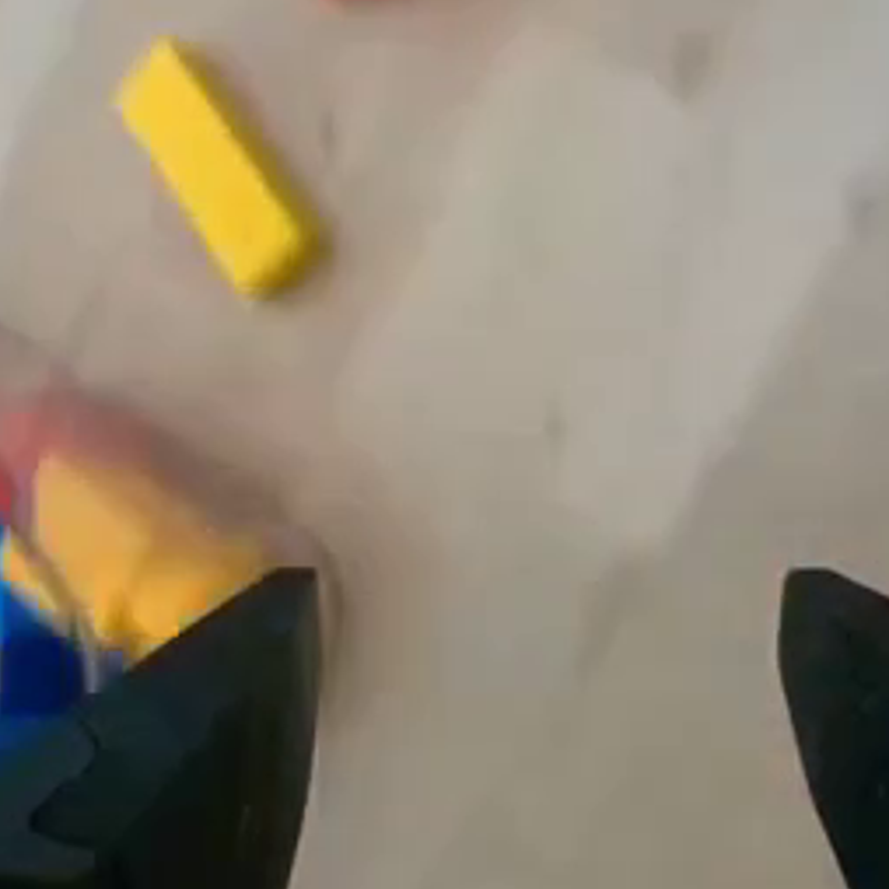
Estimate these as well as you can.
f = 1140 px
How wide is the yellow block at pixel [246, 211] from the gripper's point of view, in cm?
It's about 3 cm across.
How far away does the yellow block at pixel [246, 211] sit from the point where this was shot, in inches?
12 in from the camera.
